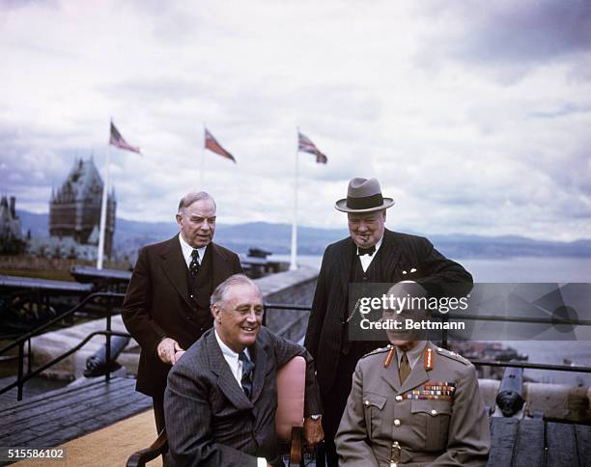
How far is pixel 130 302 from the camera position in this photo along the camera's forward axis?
3264mm

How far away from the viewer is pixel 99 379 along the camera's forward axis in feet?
20.2

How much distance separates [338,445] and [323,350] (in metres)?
0.59

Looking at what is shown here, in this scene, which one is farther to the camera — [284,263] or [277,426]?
[284,263]

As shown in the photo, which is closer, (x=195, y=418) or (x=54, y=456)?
(x=195, y=418)

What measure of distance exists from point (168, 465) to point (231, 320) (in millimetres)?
677

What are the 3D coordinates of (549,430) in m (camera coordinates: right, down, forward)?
(1.99, 1.54, 4.50)

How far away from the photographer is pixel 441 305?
3.48 meters

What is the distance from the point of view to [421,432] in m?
2.42

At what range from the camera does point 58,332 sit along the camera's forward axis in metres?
8.88

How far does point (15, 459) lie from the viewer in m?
3.95

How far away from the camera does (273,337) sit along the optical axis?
293cm

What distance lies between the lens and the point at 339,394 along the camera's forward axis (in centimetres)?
302

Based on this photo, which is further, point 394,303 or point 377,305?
point 377,305

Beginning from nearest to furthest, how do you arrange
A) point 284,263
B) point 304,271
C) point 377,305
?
point 377,305, point 304,271, point 284,263

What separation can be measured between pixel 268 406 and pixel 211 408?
0.29 m

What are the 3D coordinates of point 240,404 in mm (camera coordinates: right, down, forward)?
(-237, 744, 2500)

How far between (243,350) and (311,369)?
41 cm

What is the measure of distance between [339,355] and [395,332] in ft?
1.94

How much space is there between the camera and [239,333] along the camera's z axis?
2.54 m

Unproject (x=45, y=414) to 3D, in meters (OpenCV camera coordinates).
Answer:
(-2.13, 1.55, 4.91)

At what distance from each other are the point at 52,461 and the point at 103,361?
10.3ft

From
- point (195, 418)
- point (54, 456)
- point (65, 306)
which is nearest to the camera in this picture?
point (195, 418)
